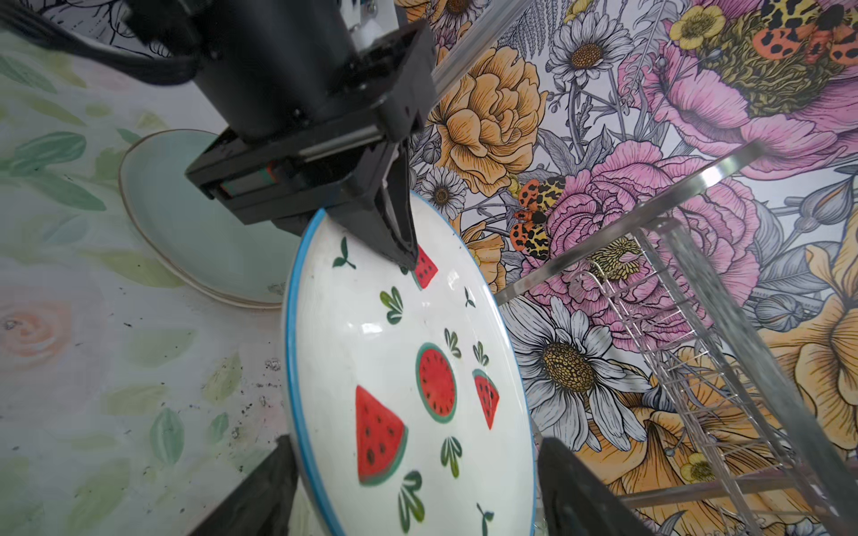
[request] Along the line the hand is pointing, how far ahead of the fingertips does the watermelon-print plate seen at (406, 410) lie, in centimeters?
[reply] 4.0
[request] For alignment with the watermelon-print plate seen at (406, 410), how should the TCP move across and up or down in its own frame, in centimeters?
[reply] left 0.5, then down 2.6
